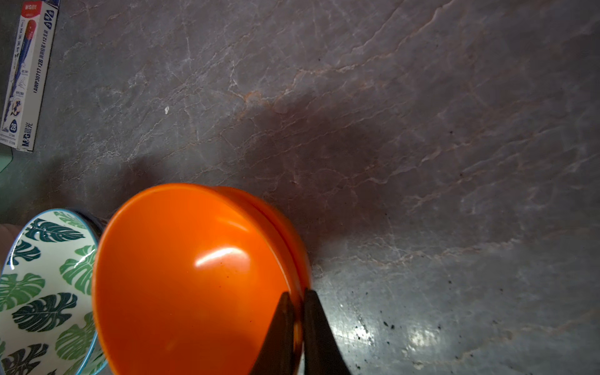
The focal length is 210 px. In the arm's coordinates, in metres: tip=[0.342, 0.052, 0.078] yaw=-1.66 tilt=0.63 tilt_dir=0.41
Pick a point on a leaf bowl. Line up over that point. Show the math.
Leaf bowl: pixel (48, 336)
Spot straight below the gripper: (297, 303)
Error right in the image: about -0.221 m
Error up in the image: about -0.063 m
Image right, in the arm's axes = (cos(yaw), sin(yaw)) = (cos(-1.66), sin(-1.66)) = (-0.089, -0.996)
Image up, in the arm's axes = (-sin(yaw), cos(yaw)) = (0.996, -0.089)
Move = error right * image right + error up * image up = -0.221 * (-0.089, -0.996) + (-0.063) * (0.996, -0.089) = (-0.043, 0.226) m
Target = tip + move = (0.342, 0.052) + (-0.043, 0.226) = (0.299, 0.278) m
Length of the move = sqrt((-0.043)^2 + 0.226^2) = 0.230 m
Lined up before the move (within 0.02 m)? 0.230 >= 0.02, so no
